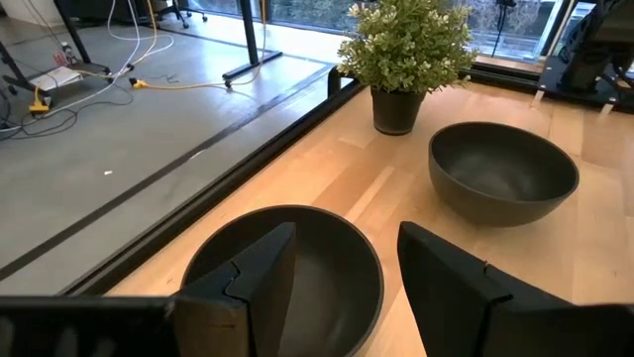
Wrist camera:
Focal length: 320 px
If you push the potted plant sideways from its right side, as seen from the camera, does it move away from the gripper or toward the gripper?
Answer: toward the gripper
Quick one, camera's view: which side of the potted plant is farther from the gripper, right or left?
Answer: right
